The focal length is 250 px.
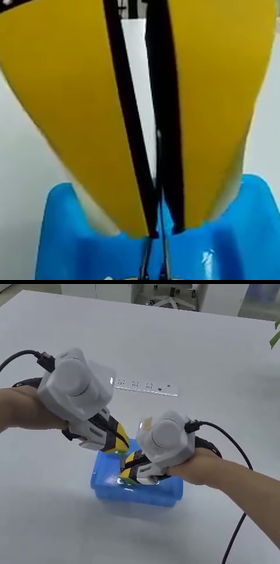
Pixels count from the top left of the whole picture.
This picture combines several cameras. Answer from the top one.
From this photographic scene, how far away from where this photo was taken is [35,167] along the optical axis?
0.209 metres

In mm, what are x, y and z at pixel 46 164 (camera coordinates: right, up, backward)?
(-85, -21, -211)

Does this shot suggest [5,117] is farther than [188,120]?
Yes

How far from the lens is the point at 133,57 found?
0.385 meters

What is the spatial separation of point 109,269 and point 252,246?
0.294 ft

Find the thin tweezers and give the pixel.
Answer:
[164, 256]

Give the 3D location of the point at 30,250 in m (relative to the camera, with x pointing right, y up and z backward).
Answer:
(-0.079, -0.075, -0.149)

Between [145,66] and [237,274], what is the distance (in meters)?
0.309

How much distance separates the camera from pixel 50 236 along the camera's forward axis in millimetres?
107

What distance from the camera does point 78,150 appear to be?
40 mm

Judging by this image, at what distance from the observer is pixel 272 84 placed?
1.087ft

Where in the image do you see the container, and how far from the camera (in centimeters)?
(272,258), 10.3 centimeters

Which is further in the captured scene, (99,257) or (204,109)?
(99,257)

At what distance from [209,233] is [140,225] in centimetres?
12.7

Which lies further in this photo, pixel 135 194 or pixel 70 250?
pixel 70 250

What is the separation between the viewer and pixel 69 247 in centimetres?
13.0

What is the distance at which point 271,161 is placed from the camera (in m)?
0.210

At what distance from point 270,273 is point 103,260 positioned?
10.1cm

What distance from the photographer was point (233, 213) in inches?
5.61
